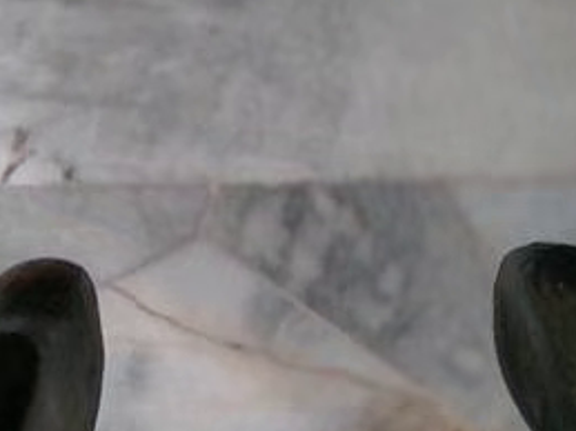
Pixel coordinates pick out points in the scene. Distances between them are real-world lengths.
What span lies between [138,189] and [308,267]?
141 millimetres

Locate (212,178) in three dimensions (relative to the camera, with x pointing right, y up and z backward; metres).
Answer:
(-0.058, 0.027, -0.682)

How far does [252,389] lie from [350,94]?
0.232 meters

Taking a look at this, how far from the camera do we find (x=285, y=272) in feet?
2.197

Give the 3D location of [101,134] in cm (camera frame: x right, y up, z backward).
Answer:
(-14.5, 6.2, -69.0)

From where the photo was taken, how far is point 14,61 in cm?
70.2

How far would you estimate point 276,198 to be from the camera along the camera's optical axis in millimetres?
678

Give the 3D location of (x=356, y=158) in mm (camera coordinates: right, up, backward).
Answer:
(50, 41, -680)

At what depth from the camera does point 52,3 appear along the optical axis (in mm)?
708

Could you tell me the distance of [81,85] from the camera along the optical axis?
696 millimetres

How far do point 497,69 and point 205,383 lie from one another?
317mm

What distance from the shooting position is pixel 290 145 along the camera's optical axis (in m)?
0.683

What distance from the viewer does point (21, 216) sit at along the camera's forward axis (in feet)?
2.241

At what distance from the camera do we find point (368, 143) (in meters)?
0.681

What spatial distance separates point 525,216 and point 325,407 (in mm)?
200

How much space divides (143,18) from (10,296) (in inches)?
25.27

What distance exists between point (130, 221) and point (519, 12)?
0.331m

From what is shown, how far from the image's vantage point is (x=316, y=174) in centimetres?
67.9
